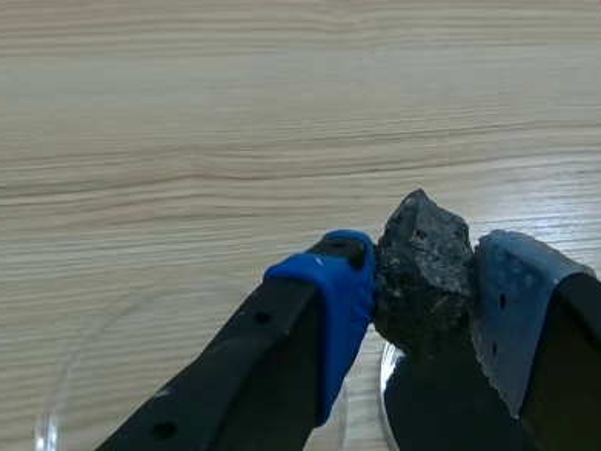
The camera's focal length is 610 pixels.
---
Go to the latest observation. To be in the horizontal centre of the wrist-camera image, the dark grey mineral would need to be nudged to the left.
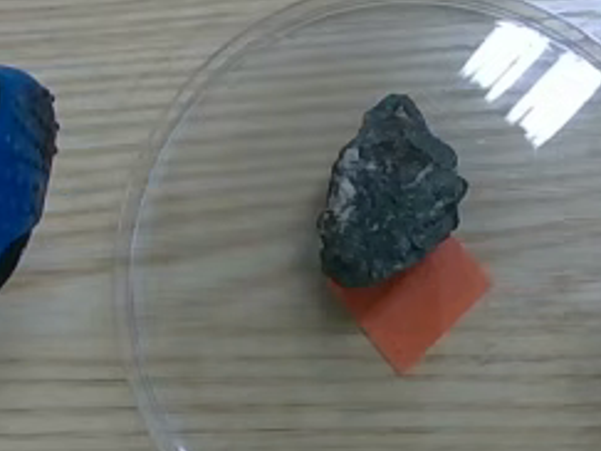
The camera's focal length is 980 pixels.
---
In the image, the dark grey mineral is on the right.
